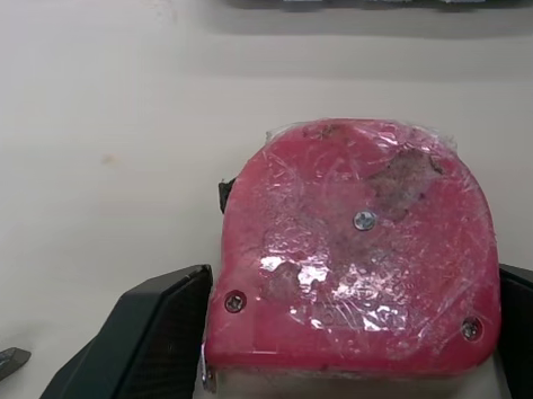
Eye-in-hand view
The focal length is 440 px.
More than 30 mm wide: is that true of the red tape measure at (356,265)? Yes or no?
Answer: yes
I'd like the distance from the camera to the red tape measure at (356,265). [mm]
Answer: About 85 mm from the camera.
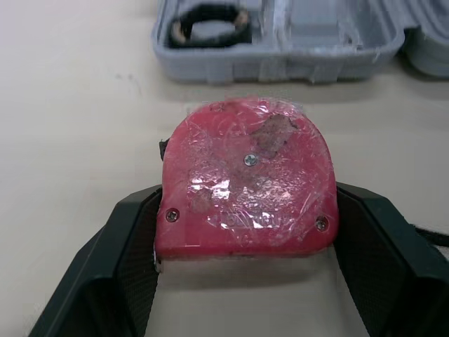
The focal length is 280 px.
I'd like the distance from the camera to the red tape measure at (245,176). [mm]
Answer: About 87 mm from the camera.
